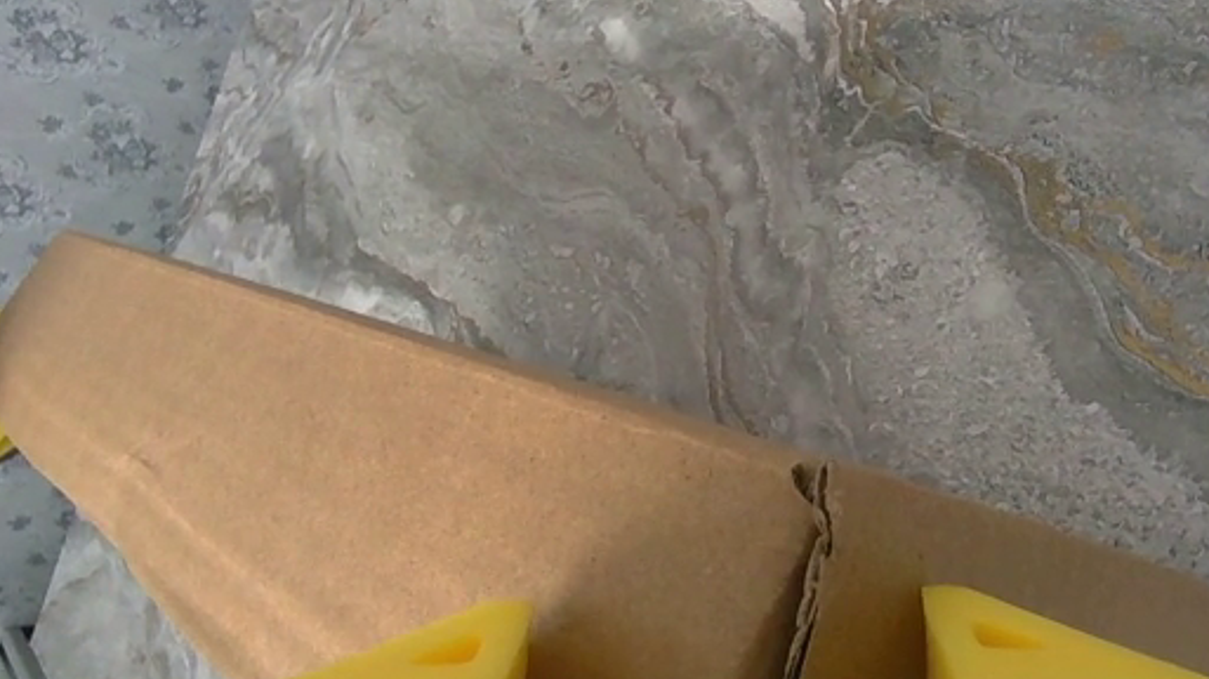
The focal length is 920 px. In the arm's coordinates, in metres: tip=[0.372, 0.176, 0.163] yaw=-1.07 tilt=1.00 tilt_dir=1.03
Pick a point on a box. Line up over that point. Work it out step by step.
Box: pixel (316, 482)
Spot straight below the gripper: (725, 644)
Error right in the picture: about -0.066 m
Error up in the picture: about 0.023 m
Picture right, in the arm's axes = (cos(yaw), sin(yaw)) = (cos(-1.07), sin(-1.07)) = (0.480, -0.877)
Picture up, in the arm's axes = (-sin(yaw), cos(yaw)) = (0.877, 0.480)
Move = error right * picture right + error up * picture up = -0.066 * (0.480, -0.877) + 0.023 * (0.877, 0.480) = (-0.012, 0.069) m
Target = tip + move = (0.372, 0.176) + (-0.012, 0.069) = (0.360, 0.245) m
Distance to move = sqrt((-0.012)^2 + 0.069^2) = 0.070 m
Lined up before moving (within 0.02 m)? 0.070 >= 0.02, so no
